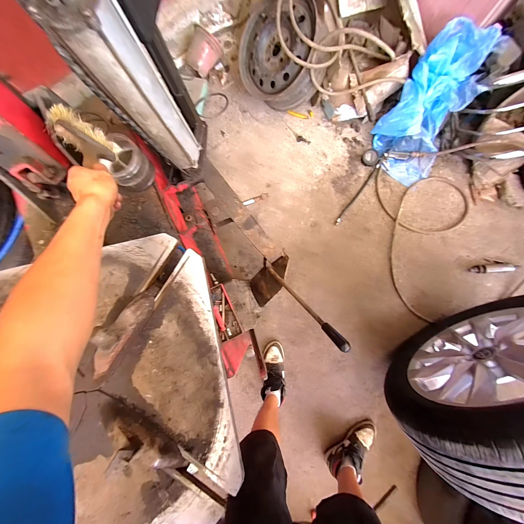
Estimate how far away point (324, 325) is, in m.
0.638
